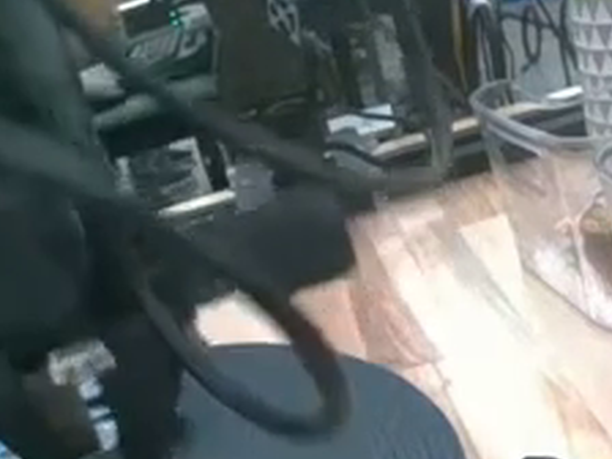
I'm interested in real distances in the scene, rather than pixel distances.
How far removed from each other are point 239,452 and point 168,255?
0.691 ft

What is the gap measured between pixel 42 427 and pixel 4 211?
69 mm

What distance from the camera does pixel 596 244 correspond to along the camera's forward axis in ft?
1.519

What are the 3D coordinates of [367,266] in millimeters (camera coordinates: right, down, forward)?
(42, 27, 635)

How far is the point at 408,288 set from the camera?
580 millimetres

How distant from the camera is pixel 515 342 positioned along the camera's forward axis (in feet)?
1.570

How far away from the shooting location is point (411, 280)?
0.588 meters

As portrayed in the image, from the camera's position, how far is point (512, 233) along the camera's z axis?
1.950 ft

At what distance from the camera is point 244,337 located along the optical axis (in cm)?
57.0

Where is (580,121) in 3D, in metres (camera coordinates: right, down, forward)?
(0.219, -0.084, 0.749)

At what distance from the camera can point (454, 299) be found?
0.545m

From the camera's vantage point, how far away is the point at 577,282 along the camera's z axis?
19.56 inches

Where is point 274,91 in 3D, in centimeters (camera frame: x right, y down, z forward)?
(-2.6, -10.5, 70.9)

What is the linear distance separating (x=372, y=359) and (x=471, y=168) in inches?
12.12

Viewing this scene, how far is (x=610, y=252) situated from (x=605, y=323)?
4.0 cm

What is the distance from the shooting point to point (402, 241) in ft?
2.173
